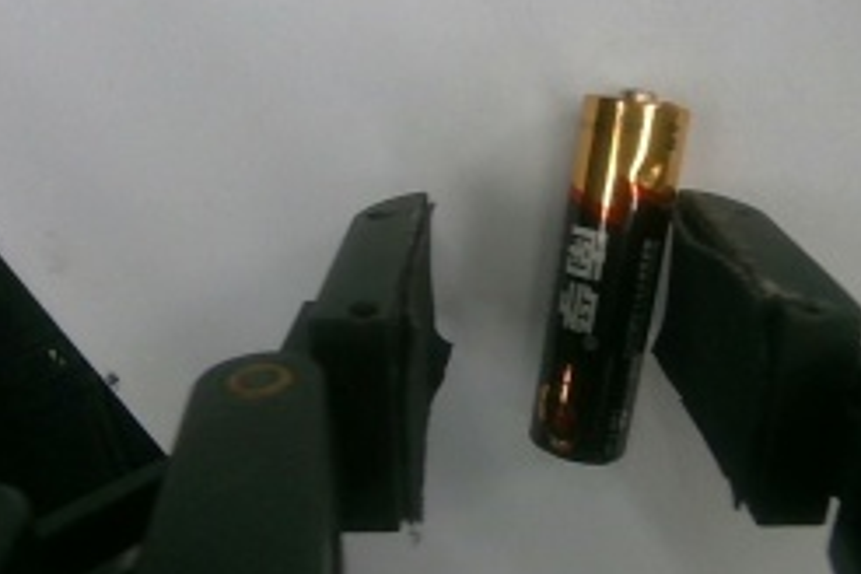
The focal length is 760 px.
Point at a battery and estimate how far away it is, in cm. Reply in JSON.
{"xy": [635, 127], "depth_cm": 9.7}
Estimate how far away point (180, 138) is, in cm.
11.2
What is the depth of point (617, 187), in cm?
9.9
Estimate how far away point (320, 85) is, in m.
0.109
